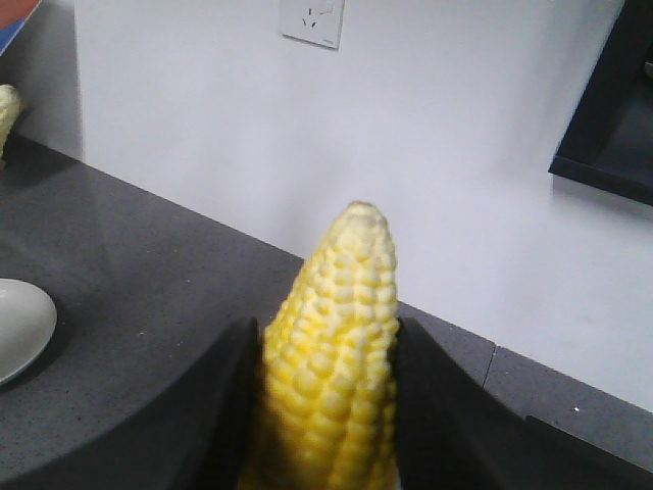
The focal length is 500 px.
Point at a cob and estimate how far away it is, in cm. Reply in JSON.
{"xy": [322, 428], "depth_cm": 10.0}
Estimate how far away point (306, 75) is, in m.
0.704
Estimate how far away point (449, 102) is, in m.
0.632
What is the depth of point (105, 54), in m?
0.863
